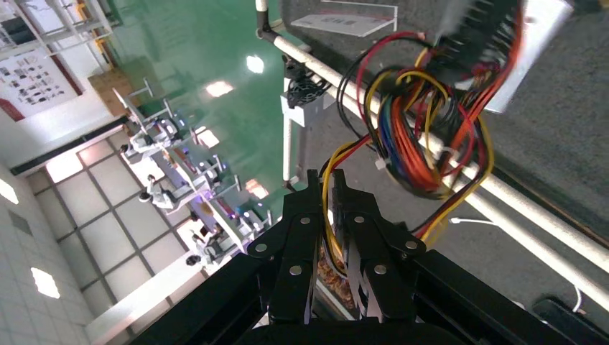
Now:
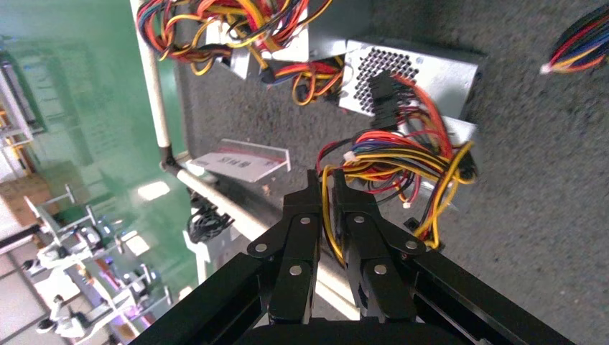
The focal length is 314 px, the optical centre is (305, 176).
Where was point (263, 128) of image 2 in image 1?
out of view
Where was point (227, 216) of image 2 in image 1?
[323, 82]
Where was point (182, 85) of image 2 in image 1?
out of view
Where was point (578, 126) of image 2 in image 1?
out of view
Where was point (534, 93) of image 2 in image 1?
out of view
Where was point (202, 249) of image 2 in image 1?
[298, 114]
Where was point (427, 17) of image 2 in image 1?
out of view
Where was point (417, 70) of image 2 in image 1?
out of view
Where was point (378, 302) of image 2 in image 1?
on the gripper
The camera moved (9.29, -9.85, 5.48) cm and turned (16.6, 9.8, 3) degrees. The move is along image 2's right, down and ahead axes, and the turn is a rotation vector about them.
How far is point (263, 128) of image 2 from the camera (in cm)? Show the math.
Same point in image 1: out of view, so can't triangulate
Depth ≈ 68.2 cm
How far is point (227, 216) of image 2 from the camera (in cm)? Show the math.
Same point in image 1: (323, 82)
Lens distortion: small
Without the rotation = (323, 82) rotated by (-16.6, -9.8, -3) degrees = (267, 176)
Parallax in x = 267 - 227 = 40 px
Pixels from centre = 267 - 305 = -38 px
Depth = (focal length · move right - pixels from centre · move ahead) / parallax = (314 · 9.29 - (-38) · 5.48) / 40 = (2917.06 - (-208.24)) / 40 = 3125.3 / 40 = 78.1 cm
